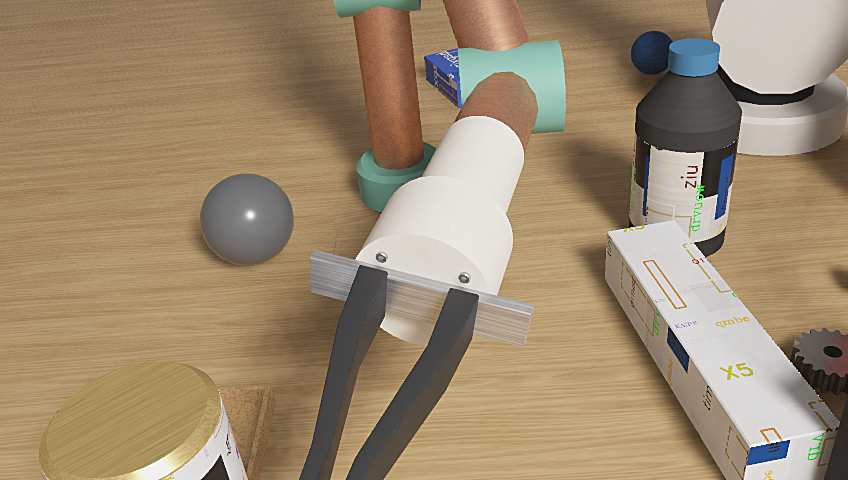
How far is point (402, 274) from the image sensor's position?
31.5cm

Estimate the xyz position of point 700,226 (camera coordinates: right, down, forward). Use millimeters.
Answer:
(183, -9, 525)

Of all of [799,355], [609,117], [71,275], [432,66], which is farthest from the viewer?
[432,66]

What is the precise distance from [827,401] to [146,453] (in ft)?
1.140

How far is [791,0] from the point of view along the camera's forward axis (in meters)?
0.581

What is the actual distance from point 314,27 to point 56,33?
381 mm

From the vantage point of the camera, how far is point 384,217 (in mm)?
327

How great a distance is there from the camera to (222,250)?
553mm

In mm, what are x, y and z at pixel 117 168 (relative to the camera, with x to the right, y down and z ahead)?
(-285, -67, 739)

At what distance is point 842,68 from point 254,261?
1.959ft

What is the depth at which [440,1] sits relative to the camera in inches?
41.99

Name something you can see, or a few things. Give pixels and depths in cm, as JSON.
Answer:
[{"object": "bottle", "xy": [686, 147], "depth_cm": 49.4}]

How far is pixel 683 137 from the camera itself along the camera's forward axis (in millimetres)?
491

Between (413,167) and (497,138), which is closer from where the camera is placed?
(497,138)

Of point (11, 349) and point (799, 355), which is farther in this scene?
point (11, 349)

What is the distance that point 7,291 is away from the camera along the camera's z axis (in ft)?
1.923

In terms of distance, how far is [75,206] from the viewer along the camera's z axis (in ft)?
2.248

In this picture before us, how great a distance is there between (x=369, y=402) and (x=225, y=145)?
0.387 m
